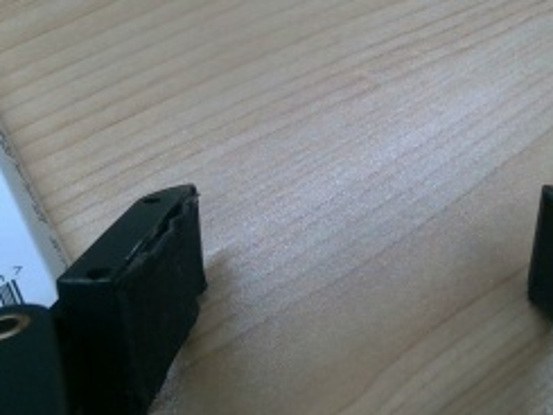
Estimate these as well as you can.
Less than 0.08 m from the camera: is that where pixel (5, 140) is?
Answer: nope
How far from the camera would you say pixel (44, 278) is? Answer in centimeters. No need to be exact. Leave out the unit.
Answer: 9
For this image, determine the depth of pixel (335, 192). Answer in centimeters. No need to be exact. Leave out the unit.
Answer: 12
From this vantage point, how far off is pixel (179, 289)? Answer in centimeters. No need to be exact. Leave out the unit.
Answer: 8
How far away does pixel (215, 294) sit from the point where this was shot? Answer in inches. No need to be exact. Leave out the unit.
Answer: 4
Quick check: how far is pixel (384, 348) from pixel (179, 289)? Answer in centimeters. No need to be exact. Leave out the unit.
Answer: 4
